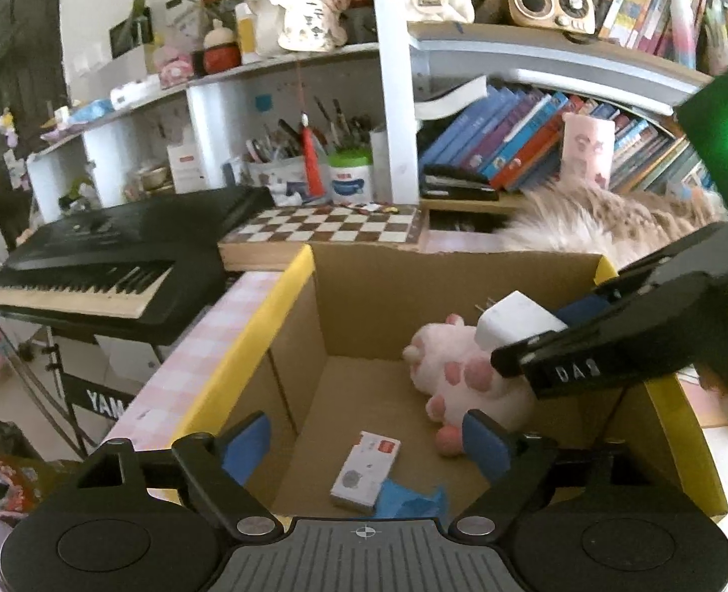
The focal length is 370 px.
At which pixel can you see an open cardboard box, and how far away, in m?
[285, 305], 0.245 m

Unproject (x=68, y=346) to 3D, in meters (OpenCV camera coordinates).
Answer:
(-1.278, 0.189, 1.240)

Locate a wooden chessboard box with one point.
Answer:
(325,230)

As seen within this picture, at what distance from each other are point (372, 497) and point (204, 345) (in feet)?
0.857

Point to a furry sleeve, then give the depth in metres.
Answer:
(611, 220), 0.373 metres

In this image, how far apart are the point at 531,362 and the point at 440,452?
12.4 centimetres

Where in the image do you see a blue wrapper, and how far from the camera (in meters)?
(411, 498), 0.200 meters

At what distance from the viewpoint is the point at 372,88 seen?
725mm

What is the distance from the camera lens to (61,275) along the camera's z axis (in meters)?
0.588

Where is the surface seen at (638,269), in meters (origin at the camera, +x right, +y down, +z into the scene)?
(0.158, -0.019, 0.174)

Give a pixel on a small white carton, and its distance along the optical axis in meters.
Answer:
[366, 468], 0.227 meters

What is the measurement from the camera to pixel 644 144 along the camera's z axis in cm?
48.2

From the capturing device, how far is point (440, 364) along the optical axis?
0.243m

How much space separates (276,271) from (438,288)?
0.284 m

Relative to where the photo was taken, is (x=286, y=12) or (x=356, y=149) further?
(x=356, y=149)

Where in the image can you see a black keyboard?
(110, 270)

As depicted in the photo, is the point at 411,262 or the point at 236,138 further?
the point at 236,138

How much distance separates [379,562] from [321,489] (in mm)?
209

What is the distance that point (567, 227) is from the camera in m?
0.396

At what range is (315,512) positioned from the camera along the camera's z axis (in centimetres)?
21.9

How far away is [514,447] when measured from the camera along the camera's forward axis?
95 millimetres

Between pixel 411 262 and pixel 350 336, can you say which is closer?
pixel 411 262

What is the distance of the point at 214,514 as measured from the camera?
0.059m
